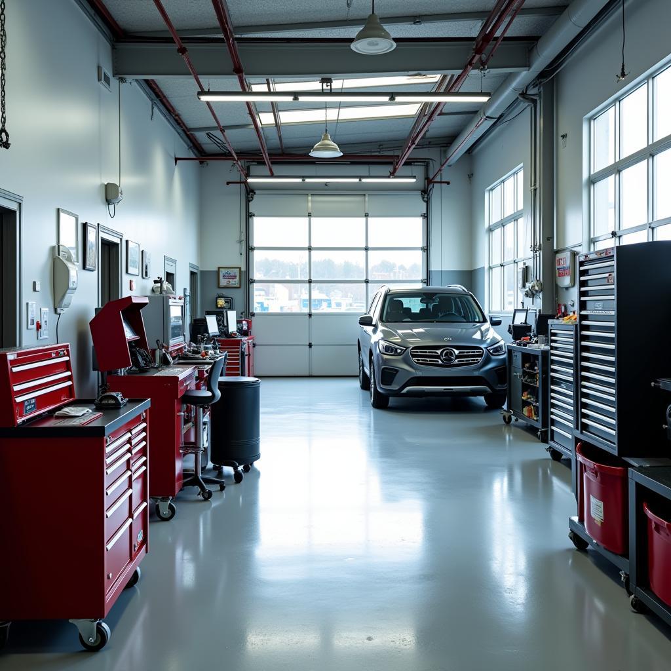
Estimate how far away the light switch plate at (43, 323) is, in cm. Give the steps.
Endpoints: (43, 307), (43, 340)
Physical size ≈ 27.2 cm
Apparent size = 340 - 307 = 33 px
Focal length ≈ 610 px
Depth = focal length · physical size / apparent size = 610 · 27.2 / 33 = 502.8 cm
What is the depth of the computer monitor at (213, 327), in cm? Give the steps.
Endpoints: (210, 314), (214, 336)
Physical size ≈ 33.4 cm
Apparent size = √((214 - 210)² + (336 - 314)²) = 22 px
Depth = focal length · physical size / apparent size = 610 · 33.4 / 22 = 926.1 cm
